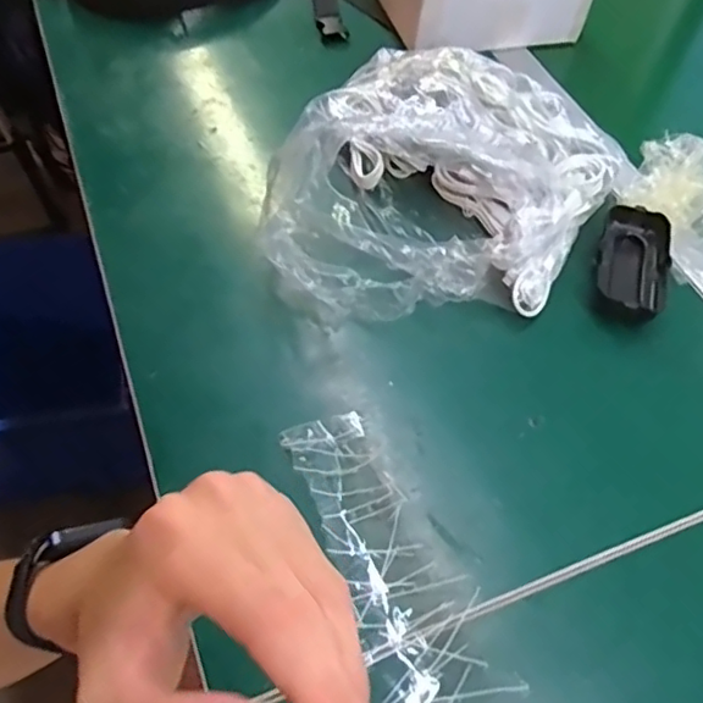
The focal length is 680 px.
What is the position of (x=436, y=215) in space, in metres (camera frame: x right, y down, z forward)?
(0.075, -0.121, 0.602)

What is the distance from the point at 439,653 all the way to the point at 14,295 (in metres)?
1.32

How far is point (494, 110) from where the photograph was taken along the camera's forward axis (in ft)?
1.83

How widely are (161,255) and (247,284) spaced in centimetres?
7.4

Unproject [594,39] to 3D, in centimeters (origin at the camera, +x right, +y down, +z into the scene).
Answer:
(83.1, -106.4, 231.0)

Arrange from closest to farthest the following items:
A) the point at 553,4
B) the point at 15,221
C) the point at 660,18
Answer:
the point at 553,4, the point at 15,221, the point at 660,18

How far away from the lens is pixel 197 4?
0.75 m

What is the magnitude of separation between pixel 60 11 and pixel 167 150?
0.28 m

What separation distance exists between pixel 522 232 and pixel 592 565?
0.776 ft

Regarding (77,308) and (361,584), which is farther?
(77,308)

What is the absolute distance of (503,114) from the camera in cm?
55.8

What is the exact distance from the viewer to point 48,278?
1.44 m

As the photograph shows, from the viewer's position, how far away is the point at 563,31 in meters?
0.74

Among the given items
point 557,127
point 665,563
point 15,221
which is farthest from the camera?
point 15,221

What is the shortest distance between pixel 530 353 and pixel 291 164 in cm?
24.3

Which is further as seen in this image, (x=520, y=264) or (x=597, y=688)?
(x=520, y=264)

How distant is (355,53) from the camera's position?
2.385ft

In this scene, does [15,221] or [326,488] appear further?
[15,221]

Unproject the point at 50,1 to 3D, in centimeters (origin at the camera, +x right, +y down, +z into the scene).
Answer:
(-33.0, -38.4, 74.2)

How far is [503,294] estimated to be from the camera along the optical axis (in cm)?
51.0

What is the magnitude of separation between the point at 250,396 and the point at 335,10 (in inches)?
19.31

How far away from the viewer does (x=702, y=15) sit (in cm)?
215.4

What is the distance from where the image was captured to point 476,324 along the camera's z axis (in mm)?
529
